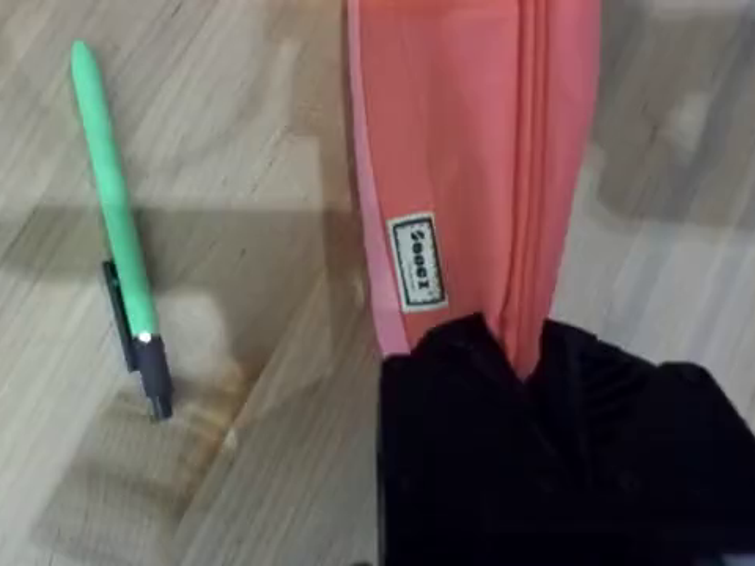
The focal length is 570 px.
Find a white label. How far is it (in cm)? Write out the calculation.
Location: (417, 261)
Edge pixels: (409, 216), (424, 309)
Size in the image = sqrt((424 - 409)^2 + (309 - 216)^2) = 94 px
Physical size ≈ 3.6 cm
Depth = focal length * physical size / size in the image = 570 * 3.6 / 94 = 21.8 cm
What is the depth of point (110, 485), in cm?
22.1
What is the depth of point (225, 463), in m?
0.23
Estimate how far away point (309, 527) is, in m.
0.24
